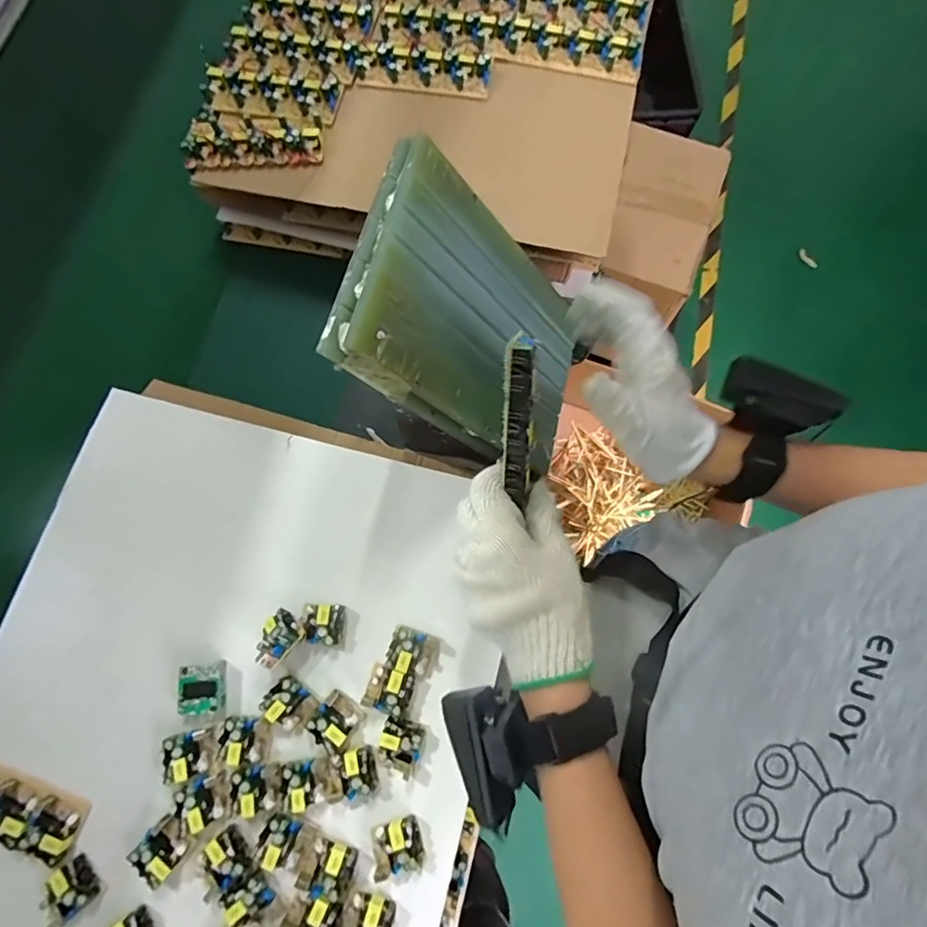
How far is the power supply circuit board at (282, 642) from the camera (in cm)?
42.5
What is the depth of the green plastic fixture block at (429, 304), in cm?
43.4
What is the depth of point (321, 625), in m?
0.42
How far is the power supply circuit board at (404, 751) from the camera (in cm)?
41.0
